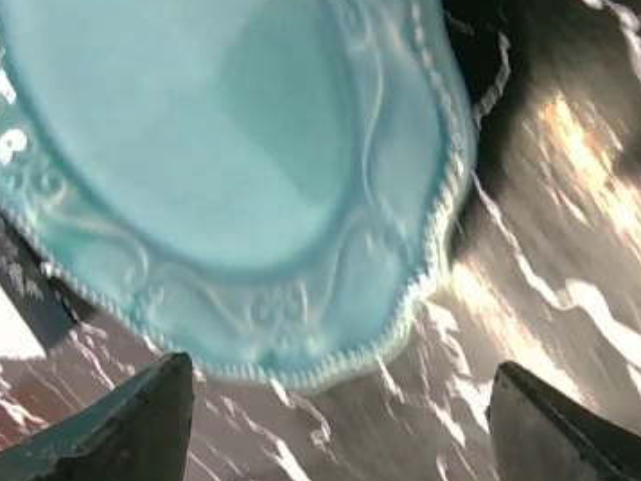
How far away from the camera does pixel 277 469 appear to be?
323 millimetres

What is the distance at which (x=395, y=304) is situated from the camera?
188 mm

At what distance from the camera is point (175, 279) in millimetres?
258

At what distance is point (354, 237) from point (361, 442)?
0.375 ft

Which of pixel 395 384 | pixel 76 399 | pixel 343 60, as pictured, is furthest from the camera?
pixel 76 399

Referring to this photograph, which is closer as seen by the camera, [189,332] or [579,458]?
[579,458]

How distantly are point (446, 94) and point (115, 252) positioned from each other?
0.531ft

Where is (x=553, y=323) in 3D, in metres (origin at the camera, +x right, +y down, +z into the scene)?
(0.066, 0.023, 0.194)

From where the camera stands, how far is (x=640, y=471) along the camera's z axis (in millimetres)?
83

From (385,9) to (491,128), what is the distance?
0.144 feet

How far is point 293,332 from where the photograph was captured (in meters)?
0.228

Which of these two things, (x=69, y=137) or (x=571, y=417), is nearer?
(x=571, y=417)

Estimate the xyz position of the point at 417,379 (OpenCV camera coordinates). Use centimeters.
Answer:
(3.3, 4.8, 23.8)

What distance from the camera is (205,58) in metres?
0.198

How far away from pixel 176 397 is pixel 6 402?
38.4 cm

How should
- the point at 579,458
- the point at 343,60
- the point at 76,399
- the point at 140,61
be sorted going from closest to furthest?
the point at 579,458, the point at 343,60, the point at 140,61, the point at 76,399

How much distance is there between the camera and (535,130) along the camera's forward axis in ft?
0.550

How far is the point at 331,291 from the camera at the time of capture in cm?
21.0

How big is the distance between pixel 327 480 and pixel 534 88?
205 millimetres

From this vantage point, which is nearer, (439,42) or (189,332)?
(439,42)

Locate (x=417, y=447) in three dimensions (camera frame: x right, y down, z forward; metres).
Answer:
(0.036, 0.077, 0.257)

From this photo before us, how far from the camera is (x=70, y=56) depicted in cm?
22.9

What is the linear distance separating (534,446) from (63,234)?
0.699 feet
